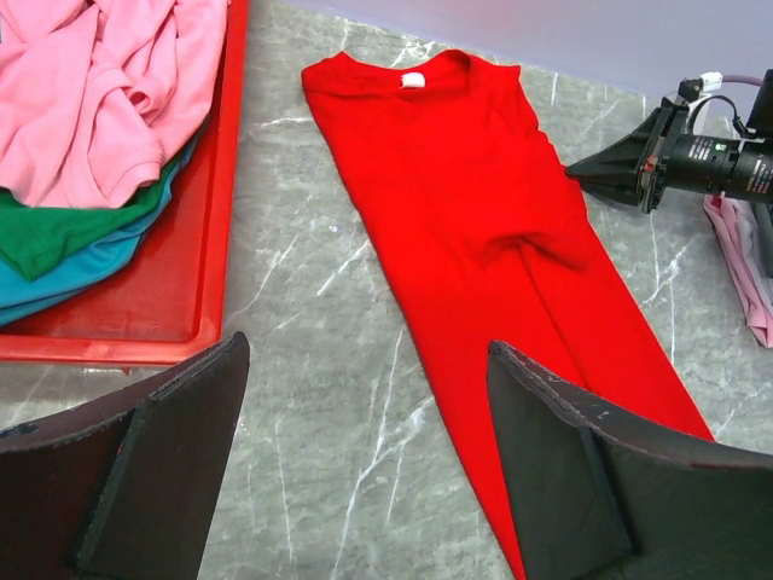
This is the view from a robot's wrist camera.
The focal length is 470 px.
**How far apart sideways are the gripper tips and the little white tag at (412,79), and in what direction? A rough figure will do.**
Right 3 cm.

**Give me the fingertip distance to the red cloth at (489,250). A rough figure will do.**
Around 33 cm.

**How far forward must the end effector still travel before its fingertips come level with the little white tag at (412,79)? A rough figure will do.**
Around 42 cm.

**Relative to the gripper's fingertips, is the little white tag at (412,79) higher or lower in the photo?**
Higher.

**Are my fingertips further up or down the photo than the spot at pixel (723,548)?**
Up.

